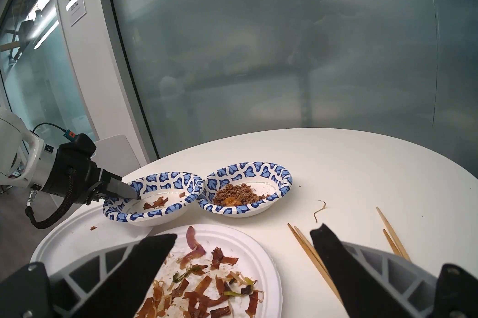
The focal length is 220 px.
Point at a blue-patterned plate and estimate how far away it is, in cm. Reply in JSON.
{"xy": [168, 185], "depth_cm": 47.1}
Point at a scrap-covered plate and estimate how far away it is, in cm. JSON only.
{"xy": [232, 242], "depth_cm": 30.9}
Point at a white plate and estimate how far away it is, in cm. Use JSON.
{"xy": [71, 240], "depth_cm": 40.6}
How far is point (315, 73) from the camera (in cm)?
75.9
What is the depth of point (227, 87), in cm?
94.7
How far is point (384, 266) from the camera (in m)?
0.071
